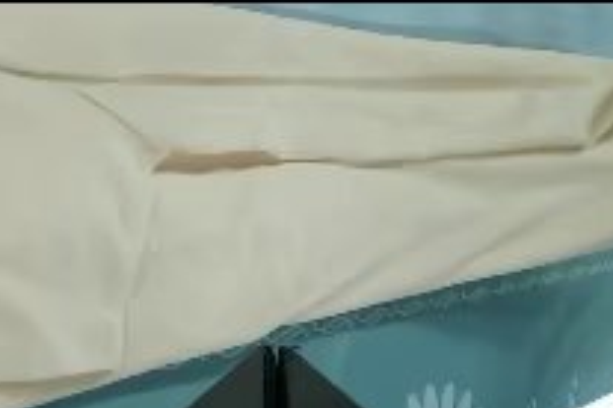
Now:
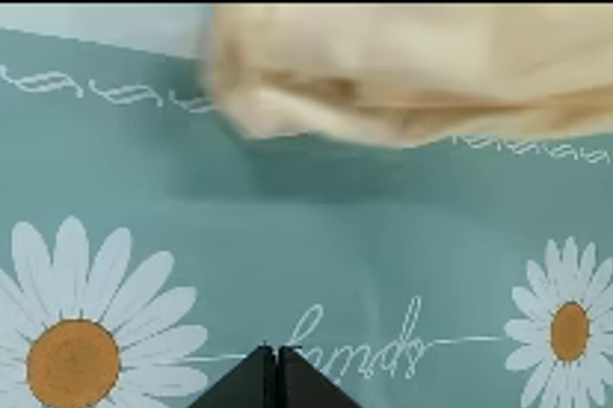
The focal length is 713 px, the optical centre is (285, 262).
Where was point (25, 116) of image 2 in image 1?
out of view
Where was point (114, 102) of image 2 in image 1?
out of view
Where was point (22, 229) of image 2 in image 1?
out of view
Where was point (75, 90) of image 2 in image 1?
out of view
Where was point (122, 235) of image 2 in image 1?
out of view
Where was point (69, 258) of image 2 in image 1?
out of view
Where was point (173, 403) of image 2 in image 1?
out of view
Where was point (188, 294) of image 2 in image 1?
out of view
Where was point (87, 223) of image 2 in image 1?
out of view
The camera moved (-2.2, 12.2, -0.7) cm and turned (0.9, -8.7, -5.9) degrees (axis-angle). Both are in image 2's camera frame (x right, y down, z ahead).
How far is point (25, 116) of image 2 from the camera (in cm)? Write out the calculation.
Match in image 1: out of view, so can't triangulate
Depth by eye ≈ 28.0 cm
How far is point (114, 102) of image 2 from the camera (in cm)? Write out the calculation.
Match in image 1: out of view, so can't triangulate
Depth by eye ≈ 29.8 cm
